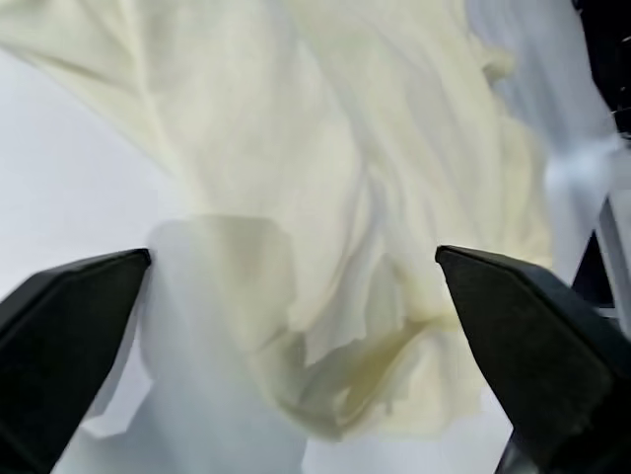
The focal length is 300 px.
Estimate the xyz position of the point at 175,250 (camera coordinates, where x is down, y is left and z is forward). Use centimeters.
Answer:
(0.0, 4.7, 10.2)

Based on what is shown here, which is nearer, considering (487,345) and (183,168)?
(487,345)

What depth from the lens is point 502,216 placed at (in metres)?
0.219

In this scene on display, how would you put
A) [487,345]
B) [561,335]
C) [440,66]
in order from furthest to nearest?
[440,66] > [487,345] > [561,335]

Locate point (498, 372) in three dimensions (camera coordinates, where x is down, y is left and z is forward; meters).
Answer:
(0.030, -0.044, 0.072)

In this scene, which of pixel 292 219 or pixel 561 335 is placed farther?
pixel 292 219

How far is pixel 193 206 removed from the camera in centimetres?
10.4

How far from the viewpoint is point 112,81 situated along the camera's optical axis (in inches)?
3.97

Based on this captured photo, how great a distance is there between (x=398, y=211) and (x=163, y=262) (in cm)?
10.0

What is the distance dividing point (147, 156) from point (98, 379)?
0.070 metres

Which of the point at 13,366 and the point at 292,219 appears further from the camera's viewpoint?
the point at 292,219

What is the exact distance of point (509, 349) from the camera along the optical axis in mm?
68

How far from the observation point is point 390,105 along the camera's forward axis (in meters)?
0.186

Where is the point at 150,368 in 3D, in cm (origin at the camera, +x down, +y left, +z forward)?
(3.8, 5.2, 9.5)

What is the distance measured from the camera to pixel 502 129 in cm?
27.0

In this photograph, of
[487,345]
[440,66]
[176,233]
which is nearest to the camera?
[487,345]

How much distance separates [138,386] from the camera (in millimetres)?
93

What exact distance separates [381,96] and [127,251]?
0.162 metres

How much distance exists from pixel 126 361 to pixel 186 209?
52 millimetres

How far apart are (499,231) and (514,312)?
168 mm

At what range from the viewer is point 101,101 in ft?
0.325

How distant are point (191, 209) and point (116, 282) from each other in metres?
0.033

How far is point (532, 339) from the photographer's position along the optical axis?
2.40 inches
